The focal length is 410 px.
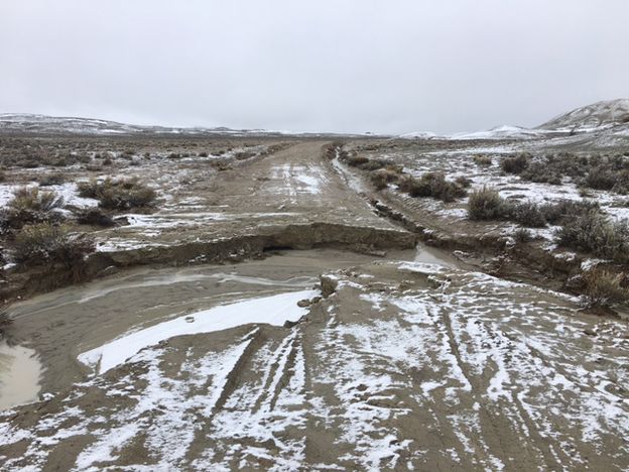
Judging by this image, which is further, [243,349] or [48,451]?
[243,349]

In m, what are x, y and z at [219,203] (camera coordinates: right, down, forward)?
(-3.02, -1.04, 12.96)

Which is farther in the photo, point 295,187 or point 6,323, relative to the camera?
point 295,187

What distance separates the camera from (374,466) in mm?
3201

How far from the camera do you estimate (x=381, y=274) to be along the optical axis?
7.70 metres

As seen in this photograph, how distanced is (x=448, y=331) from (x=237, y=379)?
9.14ft

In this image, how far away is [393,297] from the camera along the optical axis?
6495mm

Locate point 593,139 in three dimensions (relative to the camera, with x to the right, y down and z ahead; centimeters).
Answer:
(2323, -803, 3403)

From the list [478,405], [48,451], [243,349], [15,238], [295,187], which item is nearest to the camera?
[48,451]

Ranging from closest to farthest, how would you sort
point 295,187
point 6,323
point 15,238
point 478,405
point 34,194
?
1. point 478,405
2. point 6,323
3. point 15,238
4. point 34,194
5. point 295,187

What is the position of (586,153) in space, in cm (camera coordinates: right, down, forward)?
(1732, -524, 2603)

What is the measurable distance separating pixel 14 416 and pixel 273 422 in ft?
7.96

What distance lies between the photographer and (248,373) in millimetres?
4478

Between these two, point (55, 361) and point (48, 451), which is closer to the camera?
point (48, 451)

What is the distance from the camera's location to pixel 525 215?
10.3m

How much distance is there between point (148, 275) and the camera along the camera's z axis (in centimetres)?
817

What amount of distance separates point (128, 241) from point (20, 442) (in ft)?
19.3

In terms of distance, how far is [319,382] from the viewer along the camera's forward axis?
14.0ft

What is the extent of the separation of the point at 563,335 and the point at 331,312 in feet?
10.1

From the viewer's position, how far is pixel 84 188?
12.2 metres

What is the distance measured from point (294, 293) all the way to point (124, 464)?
4.33 m

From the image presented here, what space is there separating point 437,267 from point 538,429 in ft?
14.9

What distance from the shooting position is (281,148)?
3716 cm
